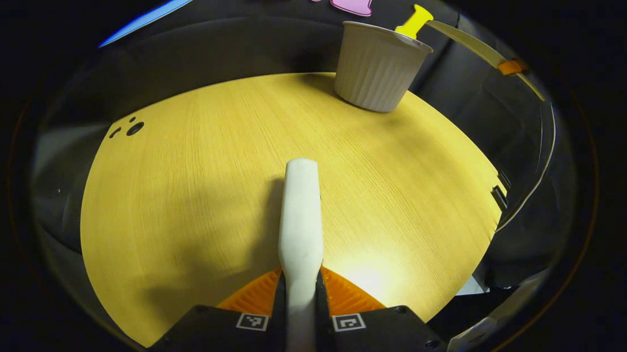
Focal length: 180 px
Say the depth of pixel (x=315, y=264).
=> About 10.8cm from the camera.
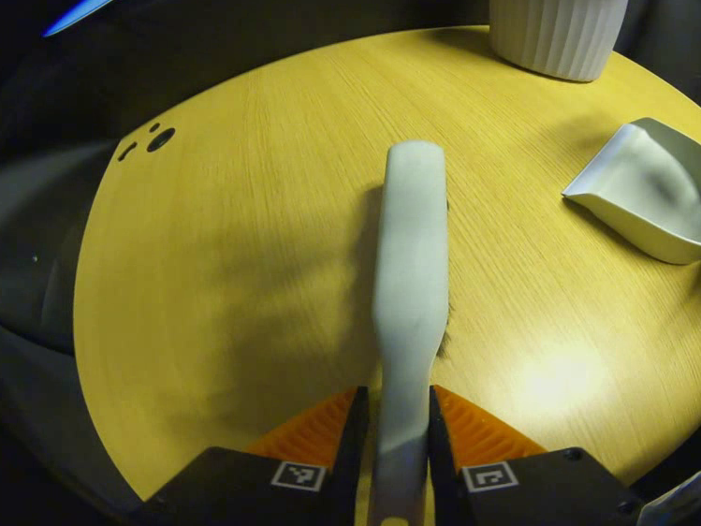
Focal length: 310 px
Say the depth of pixel (x=204, y=362).
=> About 18.2cm from the camera.
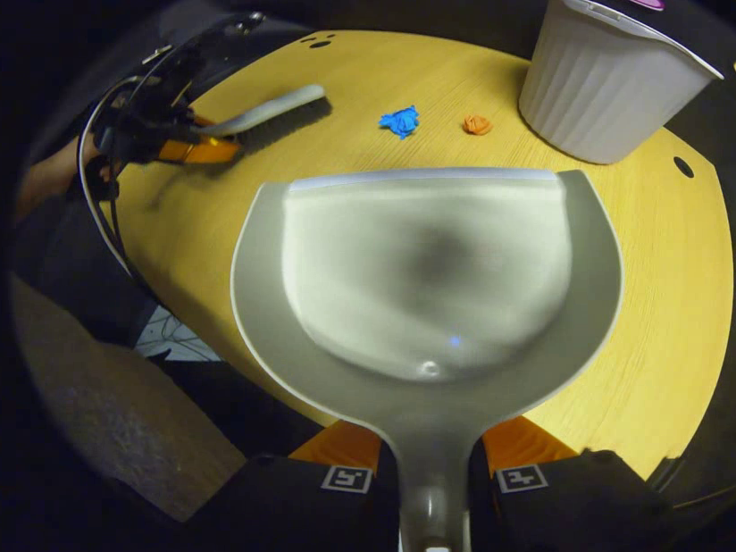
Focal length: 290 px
Say the depth of pixel (x=598, y=313).
=> About 10.7cm from the camera.
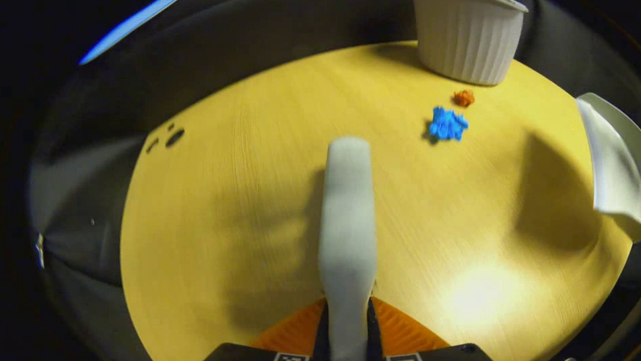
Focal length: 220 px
Say the depth of pixel (x=349, y=331).
=> About 8.6cm from the camera.
